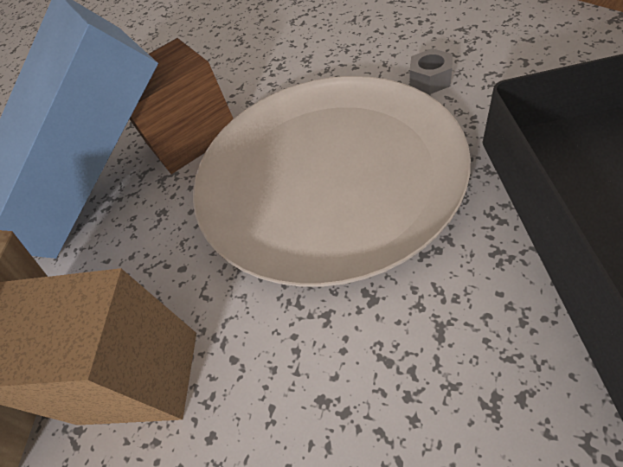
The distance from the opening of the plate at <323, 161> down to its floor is 0.5 inches.
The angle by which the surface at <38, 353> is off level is 0 deg.
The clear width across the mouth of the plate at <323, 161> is 7.5 inches.
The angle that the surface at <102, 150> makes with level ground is 90 deg.
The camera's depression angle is 54 deg.
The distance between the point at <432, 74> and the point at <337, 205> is 5.2 inches.
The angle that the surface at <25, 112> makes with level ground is 32 deg.
